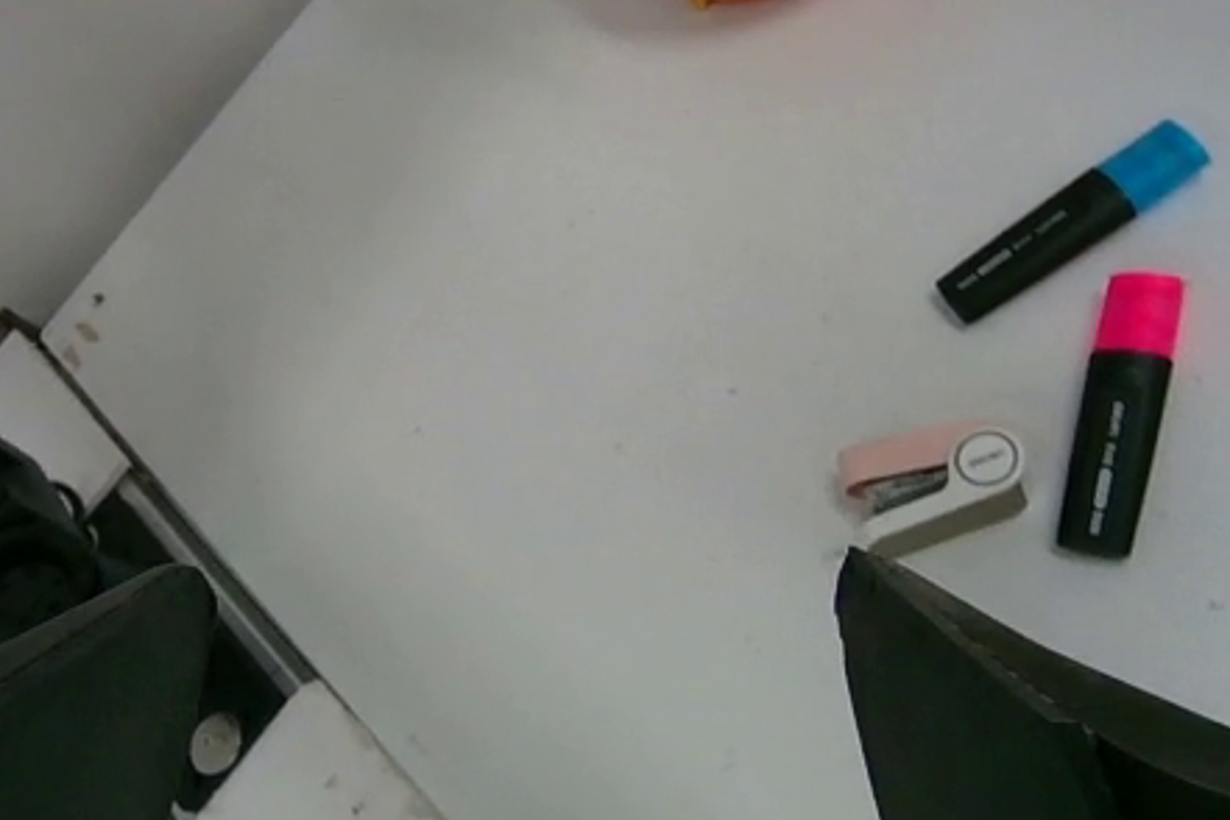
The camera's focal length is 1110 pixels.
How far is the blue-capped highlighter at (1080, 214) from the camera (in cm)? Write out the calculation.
Physical span ≈ 10.7 cm
Edge pixels: (946, 303), (1195, 139)
Span in pixels = √((1195 - 946)² + (303 - 139)²) = 298 px
Depth = focal length × physical span / span in pixels = 1110 × 10.7 / 298 = 39.9 cm
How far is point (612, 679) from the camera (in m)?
0.444
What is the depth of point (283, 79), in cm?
72.8
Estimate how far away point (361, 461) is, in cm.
55.7
